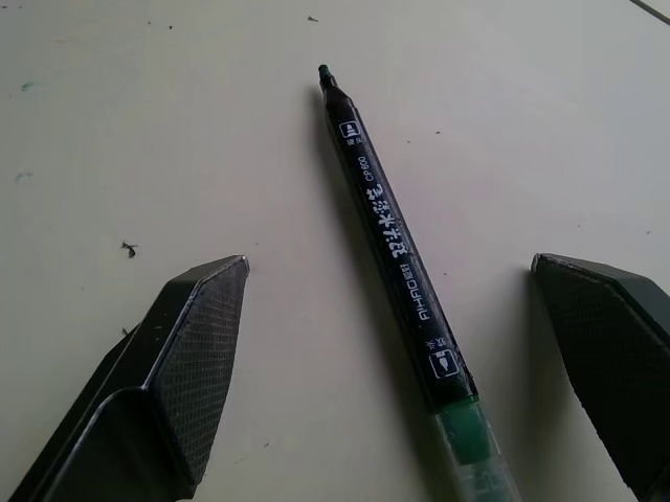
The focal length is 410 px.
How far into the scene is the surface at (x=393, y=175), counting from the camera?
The surface at (x=393, y=175) sits about 0.118 meters away.
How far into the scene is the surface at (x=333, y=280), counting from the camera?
The surface at (x=333, y=280) sits about 0.103 meters away.
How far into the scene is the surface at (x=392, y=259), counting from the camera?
The surface at (x=392, y=259) sits about 0.096 meters away.
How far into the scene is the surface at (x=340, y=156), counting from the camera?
The surface at (x=340, y=156) sits about 0.115 meters away.
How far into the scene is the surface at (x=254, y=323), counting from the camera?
The surface at (x=254, y=323) sits about 0.098 meters away.
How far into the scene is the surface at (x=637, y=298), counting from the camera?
The surface at (x=637, y=298) sits about 0.067 meters away.
